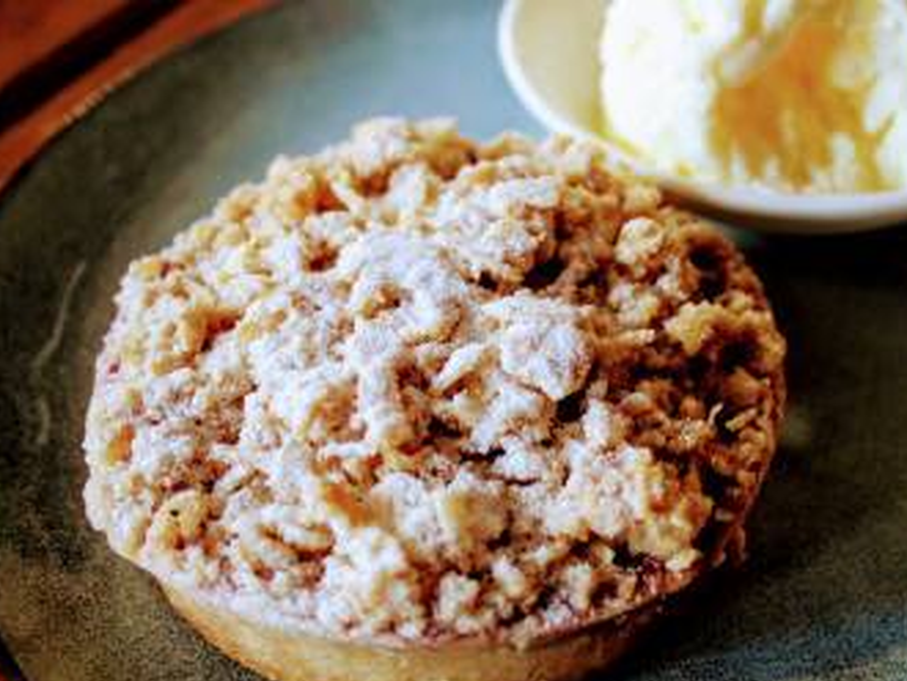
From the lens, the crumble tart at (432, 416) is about 213 mm away.
